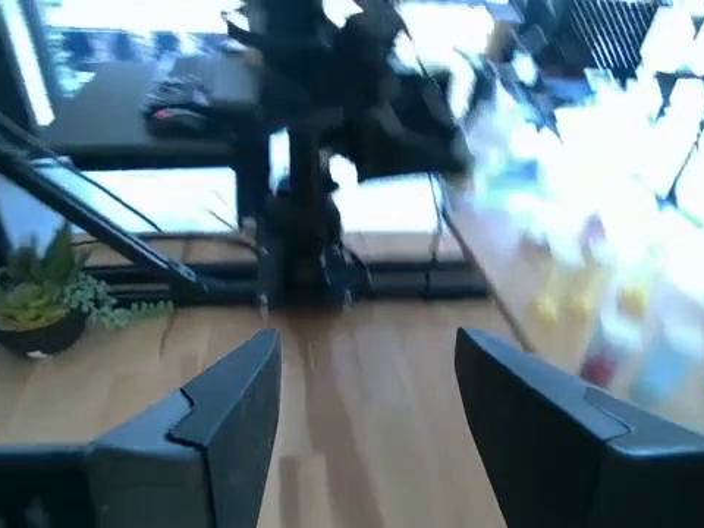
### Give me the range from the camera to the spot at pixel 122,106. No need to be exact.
Looks like 98 cm.

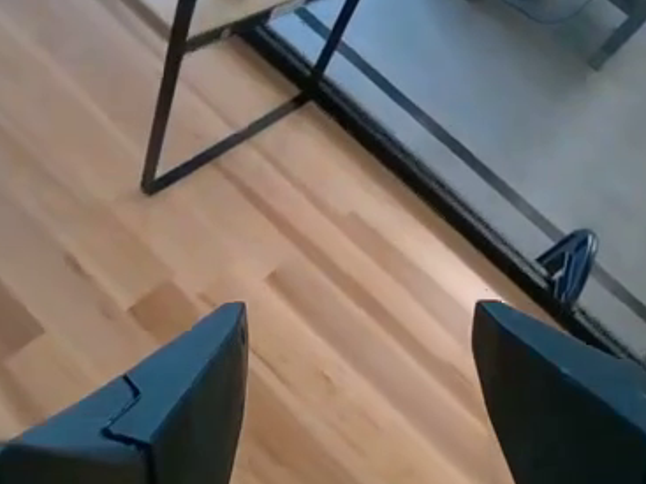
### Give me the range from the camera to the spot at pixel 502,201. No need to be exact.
Looks like 202 cm.

